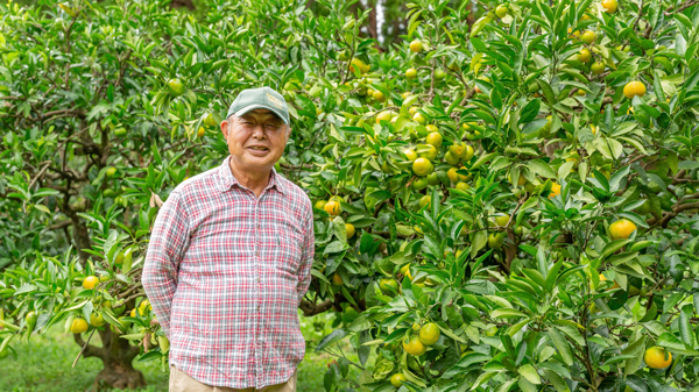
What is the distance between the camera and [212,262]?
6.27ft

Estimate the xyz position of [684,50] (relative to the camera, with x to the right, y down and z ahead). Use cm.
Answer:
(114, -49, 202)

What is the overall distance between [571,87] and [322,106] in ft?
3.50

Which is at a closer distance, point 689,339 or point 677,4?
point 689,339

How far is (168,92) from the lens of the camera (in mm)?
2477

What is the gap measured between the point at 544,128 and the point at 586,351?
2.62 feet

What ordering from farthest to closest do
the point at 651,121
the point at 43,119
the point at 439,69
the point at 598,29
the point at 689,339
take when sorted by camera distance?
the point at 43,119
the point at 439,69
the point at 598,29
the point at 651,121
the point at 689,339

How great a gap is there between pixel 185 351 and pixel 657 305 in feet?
5.52

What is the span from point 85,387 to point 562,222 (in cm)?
439

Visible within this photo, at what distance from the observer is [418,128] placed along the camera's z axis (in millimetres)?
2240

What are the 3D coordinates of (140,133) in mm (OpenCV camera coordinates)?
(-1255, -378, 3566)

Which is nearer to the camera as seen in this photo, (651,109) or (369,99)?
(651,109)

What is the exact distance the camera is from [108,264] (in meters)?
2.23

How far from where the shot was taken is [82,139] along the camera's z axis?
3932 mm

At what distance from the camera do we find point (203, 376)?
1860mm

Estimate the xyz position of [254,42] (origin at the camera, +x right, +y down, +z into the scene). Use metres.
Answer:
(-0.53, -0.86, 3.32)

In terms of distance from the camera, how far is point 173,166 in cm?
271

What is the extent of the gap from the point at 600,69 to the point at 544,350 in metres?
1.19

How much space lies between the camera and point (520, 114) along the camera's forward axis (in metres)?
2.02

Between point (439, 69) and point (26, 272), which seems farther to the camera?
point (439, 69)

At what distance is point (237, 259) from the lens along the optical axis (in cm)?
192

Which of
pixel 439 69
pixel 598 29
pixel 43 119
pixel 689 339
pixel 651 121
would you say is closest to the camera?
pixel 689 339

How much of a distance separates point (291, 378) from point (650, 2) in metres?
2.06
